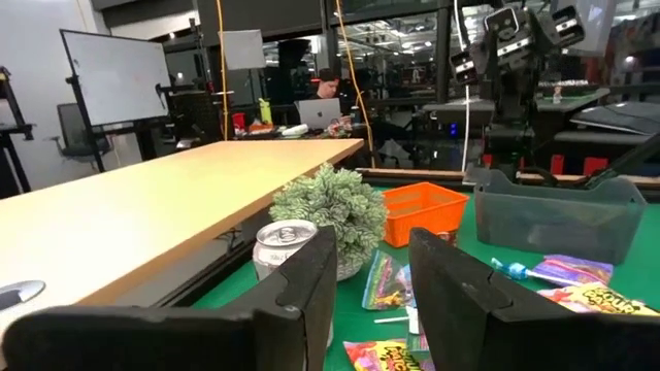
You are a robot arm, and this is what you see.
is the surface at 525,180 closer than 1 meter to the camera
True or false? True.
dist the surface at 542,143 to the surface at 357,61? ~2.66 meters.
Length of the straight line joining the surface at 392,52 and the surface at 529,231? ~3.17 meters.
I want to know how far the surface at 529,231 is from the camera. ~0.46 meters.
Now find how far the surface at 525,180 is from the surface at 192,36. ~3.76 meters.
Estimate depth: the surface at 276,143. ~1.39 meters.
